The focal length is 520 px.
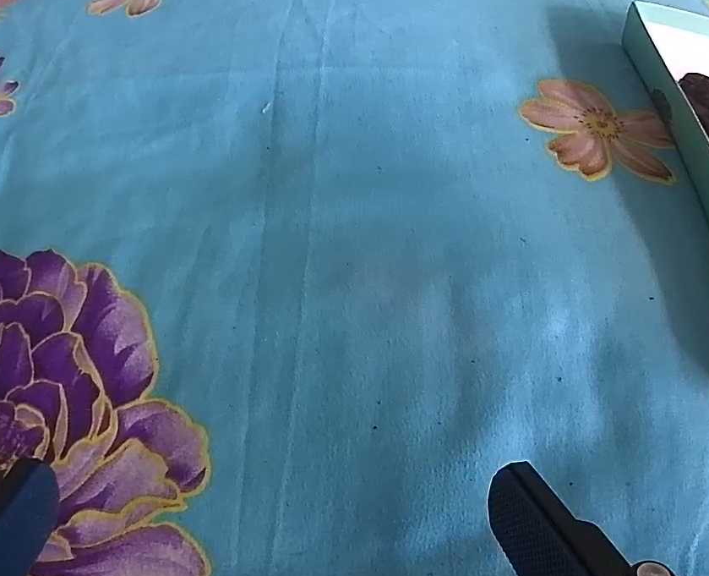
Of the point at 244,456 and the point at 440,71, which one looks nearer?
the point at 244,456

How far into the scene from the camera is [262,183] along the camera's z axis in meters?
0.21

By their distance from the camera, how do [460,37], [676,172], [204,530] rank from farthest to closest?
[460,37] > [676,172] > [204,530]

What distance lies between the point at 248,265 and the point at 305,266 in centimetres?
2.2

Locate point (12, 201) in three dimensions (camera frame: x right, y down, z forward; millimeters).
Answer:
(-169, -46, 216)

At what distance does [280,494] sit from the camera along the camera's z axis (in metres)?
0.15

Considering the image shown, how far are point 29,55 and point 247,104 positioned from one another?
0.618 feet

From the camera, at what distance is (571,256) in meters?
0.19

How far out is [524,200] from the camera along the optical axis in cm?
20.5

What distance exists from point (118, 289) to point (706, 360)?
0.759ft

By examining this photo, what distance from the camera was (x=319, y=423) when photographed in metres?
0.16

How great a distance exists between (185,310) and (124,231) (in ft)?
0.17

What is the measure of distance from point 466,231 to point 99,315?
0.14 metres

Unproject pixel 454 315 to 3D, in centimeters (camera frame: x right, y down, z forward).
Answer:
(3.5, 0.9, 17.9)

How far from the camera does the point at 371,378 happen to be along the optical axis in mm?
168

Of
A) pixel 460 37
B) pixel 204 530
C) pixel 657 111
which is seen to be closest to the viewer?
pixel 204 530

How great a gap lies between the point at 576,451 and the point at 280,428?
9.8 cm

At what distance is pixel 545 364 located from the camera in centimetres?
16.9

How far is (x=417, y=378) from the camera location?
0.550 ft

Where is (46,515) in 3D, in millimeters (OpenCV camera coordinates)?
(-61, 47, 84)

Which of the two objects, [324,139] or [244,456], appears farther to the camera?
[324,139]

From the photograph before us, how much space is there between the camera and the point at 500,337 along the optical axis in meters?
0.17

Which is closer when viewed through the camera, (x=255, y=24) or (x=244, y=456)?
(x=244, y=456)
